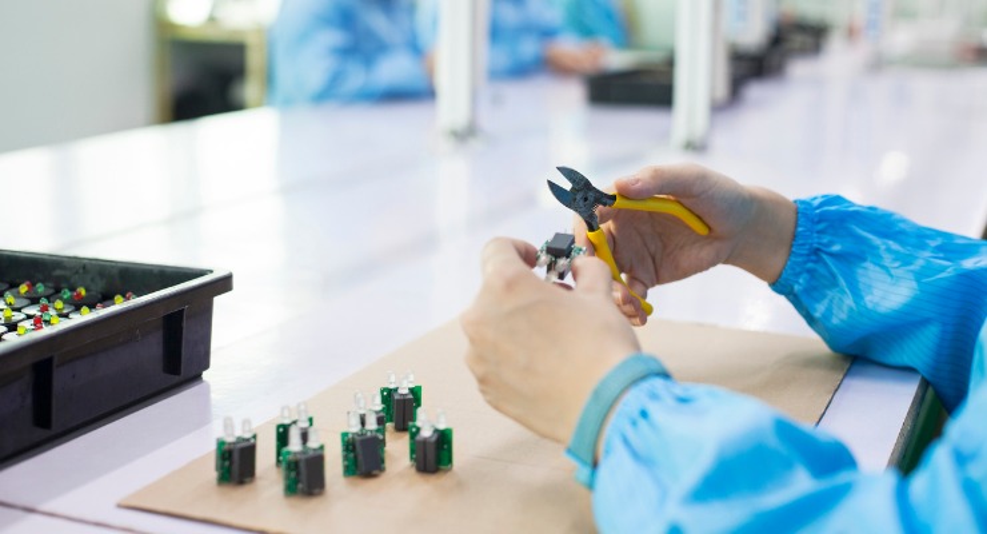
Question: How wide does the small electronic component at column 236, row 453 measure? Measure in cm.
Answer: Around 2.3 centimetres across.

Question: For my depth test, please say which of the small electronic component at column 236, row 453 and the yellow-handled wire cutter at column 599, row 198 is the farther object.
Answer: The more distant is the yellow-handled wire cutter.

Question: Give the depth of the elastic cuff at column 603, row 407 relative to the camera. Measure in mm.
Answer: Looks like 952 millimetres.

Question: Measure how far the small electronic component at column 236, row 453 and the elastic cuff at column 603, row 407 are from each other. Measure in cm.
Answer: roughly 21.4 centimetres

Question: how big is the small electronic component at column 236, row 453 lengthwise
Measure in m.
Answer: Roughly 0.037 metres at its longest.

